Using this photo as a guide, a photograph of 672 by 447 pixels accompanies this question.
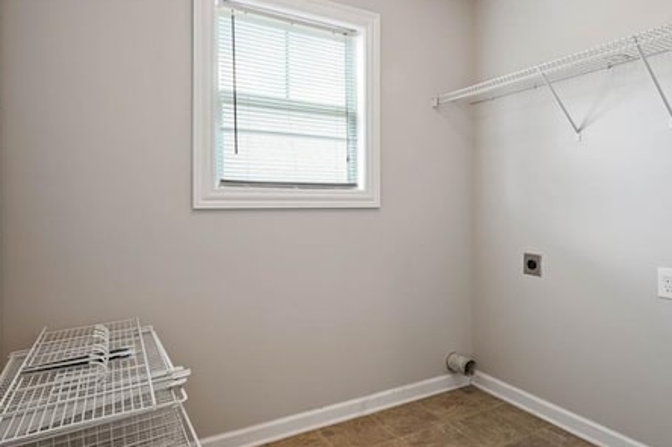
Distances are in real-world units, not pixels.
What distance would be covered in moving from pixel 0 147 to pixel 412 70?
1.97 m

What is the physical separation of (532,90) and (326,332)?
68.0 inches

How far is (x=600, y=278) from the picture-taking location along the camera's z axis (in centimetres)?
208

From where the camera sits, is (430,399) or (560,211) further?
(430,399)

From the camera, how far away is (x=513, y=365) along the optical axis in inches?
102

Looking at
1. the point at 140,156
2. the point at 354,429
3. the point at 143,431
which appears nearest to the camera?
the point at 143,431

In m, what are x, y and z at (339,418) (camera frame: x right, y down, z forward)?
(0.03, 1.01, 2.47)

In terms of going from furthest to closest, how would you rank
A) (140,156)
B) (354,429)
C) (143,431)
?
(354,429), (140,156), (143,431)

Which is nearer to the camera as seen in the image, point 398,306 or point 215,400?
point 215,400

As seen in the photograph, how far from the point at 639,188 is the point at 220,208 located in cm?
190

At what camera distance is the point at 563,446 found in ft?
6.91

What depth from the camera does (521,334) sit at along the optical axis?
253 cm

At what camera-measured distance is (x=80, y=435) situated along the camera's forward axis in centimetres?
153

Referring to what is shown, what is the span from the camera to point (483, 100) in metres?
2.70

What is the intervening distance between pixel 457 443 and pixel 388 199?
50.2 inches

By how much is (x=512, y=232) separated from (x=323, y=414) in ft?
4.69

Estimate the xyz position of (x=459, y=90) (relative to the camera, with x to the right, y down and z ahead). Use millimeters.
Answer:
(769, -827, 2695)

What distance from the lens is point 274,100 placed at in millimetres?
2330

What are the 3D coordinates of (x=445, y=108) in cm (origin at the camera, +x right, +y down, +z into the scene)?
(69, -72, 272)

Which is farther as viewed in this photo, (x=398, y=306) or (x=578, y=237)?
(x=398, y=306)

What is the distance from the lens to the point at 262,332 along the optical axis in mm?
2297

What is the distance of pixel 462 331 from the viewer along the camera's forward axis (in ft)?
9.36

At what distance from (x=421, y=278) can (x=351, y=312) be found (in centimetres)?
49
